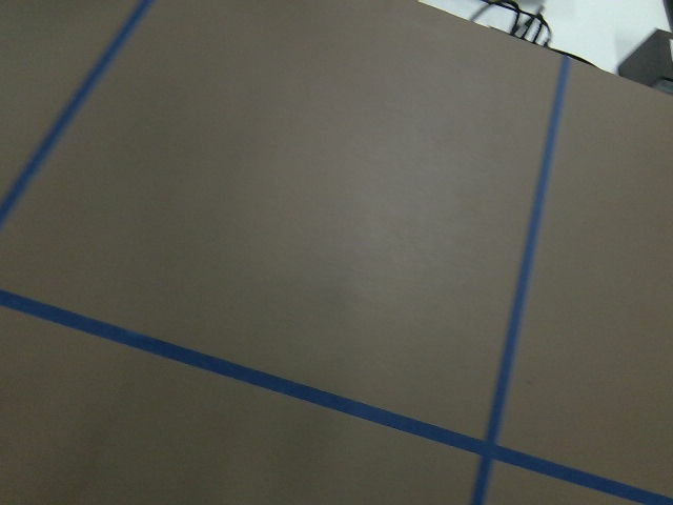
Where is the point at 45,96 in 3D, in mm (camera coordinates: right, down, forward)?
(-228, -121, 379)

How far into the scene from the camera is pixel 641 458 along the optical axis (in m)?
0.37

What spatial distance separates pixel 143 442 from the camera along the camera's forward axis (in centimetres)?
31.4

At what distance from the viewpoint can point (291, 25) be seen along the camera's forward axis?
17.47 inches

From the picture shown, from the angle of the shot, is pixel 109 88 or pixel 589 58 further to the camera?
pixel 589 58

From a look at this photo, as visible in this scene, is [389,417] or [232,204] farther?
[232,204]

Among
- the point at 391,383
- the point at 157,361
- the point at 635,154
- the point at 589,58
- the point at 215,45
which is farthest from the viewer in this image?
the point at 589,58

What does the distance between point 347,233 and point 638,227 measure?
0.27 metres

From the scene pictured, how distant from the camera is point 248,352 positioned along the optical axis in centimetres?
34.4

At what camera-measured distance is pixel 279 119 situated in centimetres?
40.9

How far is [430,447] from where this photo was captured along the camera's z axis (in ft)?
1.13

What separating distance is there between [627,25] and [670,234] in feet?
1.29

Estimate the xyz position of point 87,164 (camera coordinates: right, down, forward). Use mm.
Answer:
(-188, -65, 367)

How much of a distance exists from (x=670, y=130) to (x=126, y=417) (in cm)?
55.1

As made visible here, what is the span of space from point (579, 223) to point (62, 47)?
0.46m

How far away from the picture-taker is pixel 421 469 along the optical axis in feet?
1.12

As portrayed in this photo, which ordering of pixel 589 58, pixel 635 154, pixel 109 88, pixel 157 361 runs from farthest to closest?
pixel 589 58 → pixel 635 154 → pixel 109 88 → pixel 157 361

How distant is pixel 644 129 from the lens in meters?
0.48

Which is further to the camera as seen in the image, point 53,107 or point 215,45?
point 215,45

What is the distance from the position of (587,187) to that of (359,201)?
8.53 inches

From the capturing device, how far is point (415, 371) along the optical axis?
1.186ft

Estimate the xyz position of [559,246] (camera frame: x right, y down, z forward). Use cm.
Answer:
(19.3, -0.3, 41.8)

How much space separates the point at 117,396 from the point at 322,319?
0.484 feet
